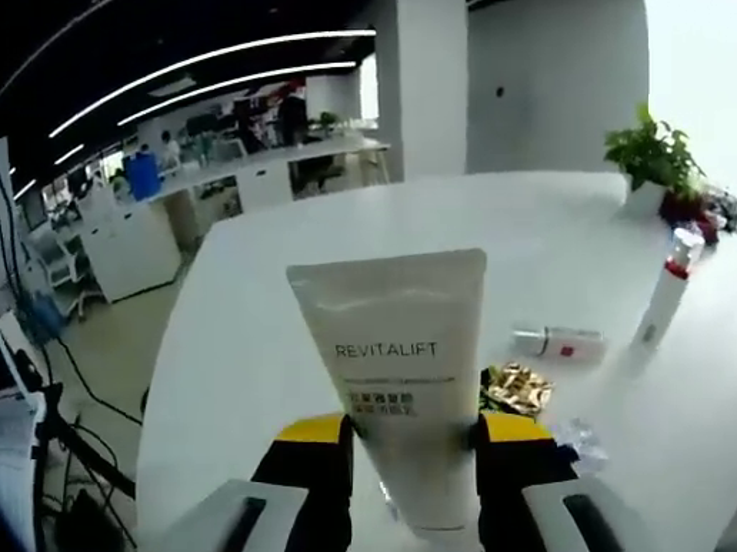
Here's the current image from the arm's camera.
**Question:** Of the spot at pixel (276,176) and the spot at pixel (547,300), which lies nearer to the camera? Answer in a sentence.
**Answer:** The spot at pixel (547,300) is closest.

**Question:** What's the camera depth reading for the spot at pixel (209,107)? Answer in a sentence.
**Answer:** The depth is 4.17 meters.

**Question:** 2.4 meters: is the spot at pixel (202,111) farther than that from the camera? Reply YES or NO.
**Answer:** YES

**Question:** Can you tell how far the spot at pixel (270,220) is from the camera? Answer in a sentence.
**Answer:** That's 0.83 meters.

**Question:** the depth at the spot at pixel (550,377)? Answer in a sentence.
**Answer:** It's 0.28 meters away.

